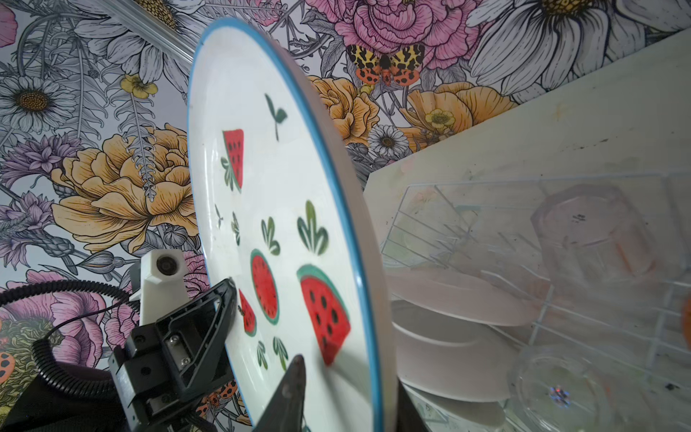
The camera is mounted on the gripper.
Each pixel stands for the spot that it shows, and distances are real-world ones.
The distance of the point at [532, 185] from the point at [110, 271] is about 33.5 in.
Given the point at [423, 118] and the point at [572, 367], the farther one from the lens is the point at [423, 118].
The point at [340, 286] has a depth from the camera of 3.1 in.
The camera is separated from the point at [532, 185] by 14.5 in.
Along the camera's viewing axis, the point at [110, 271] is 21.7 in out.
The camera sees the point at [72, 43] at a depth of 21.5 in.
